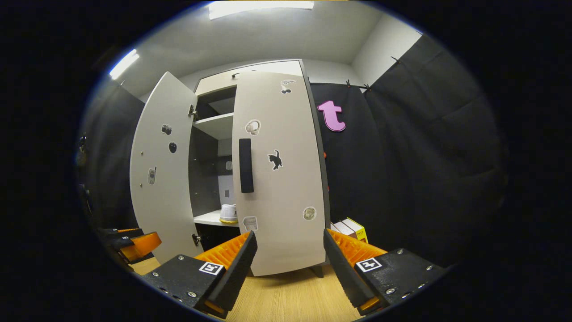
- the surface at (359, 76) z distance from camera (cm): 139.1
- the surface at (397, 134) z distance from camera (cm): 70.3
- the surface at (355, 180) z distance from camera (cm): 82.7
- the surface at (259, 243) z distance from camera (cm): 36.5
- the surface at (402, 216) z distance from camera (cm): 62.1
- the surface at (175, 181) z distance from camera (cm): 37.5
